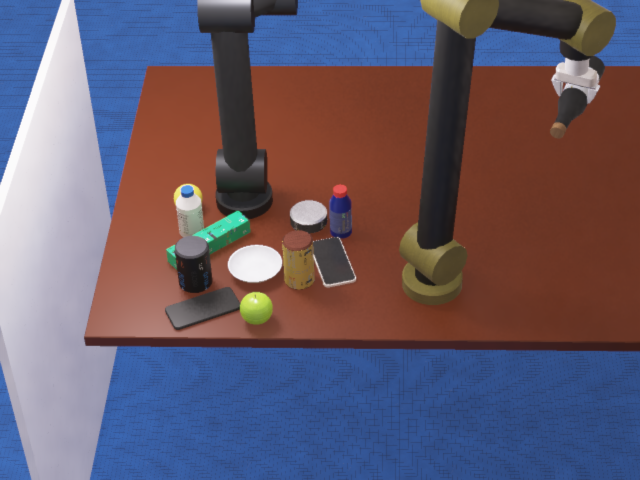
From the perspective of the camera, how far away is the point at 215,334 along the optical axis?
9.724 ft

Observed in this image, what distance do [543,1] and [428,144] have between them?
0.358 meters

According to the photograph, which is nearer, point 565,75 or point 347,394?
point 565,75

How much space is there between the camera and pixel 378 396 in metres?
4.024

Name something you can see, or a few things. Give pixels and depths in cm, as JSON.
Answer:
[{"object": "bottle", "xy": [574, 101], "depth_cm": 298.0}]

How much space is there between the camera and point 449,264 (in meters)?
2.956

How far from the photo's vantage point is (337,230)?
124.59 inches

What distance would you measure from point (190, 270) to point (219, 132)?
1.922ft

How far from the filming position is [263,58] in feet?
17.453

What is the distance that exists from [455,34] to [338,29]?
2.881 m

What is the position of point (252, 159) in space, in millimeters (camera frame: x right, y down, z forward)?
(-153, -182, 3164)

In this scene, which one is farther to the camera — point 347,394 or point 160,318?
point 347,394

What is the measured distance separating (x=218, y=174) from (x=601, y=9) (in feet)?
3.050

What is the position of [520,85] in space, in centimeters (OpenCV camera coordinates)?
(51.6, -39.8, 360.2)

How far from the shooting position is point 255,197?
324.1 cm

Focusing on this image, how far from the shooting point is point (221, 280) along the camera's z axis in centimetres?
308.8

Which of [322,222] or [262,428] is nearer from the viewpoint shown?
[322,222]

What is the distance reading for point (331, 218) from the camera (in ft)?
10.347
